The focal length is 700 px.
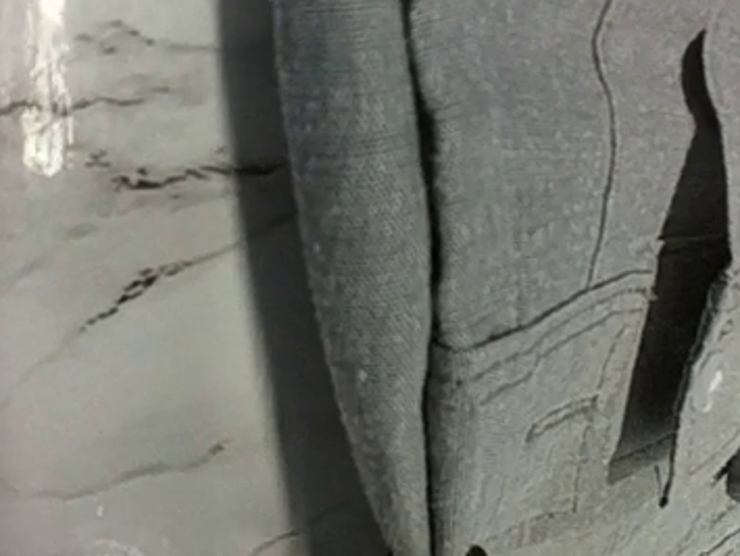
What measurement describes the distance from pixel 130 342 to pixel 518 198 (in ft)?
0.158

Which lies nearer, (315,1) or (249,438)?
(315,1)

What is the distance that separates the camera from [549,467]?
0.368 feet

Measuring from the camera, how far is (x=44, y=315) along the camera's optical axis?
0.064 meters

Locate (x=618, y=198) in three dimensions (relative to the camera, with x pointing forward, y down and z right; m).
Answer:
(0.097, -0.011, 0.036)

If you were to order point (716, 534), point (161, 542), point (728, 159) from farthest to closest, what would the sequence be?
point (716, 534) → point (728, 159) → point (161, 542)

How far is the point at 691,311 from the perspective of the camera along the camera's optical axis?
0.123 m

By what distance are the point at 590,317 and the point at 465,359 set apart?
26 mm

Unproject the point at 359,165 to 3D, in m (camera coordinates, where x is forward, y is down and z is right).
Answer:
(0.068, -0.011, -0.001)

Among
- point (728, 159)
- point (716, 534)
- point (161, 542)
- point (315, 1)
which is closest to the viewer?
point (315, 1)

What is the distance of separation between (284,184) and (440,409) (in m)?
0.035

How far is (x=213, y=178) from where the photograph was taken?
6.9 centimetres

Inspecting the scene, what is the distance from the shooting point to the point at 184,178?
0.068 metres

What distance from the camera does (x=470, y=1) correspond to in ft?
0.234

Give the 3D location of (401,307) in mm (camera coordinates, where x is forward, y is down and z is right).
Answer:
(76, 3, 3)

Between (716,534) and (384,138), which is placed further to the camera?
(716,534)

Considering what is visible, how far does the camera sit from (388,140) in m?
0.069

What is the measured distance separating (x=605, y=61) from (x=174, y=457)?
74mm

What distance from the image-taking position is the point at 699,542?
0.204 m

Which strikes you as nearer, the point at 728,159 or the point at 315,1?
the point at 315,1

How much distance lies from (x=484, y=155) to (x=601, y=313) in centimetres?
3.9

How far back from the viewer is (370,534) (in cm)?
10.7

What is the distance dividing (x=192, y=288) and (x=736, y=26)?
0.310 feet
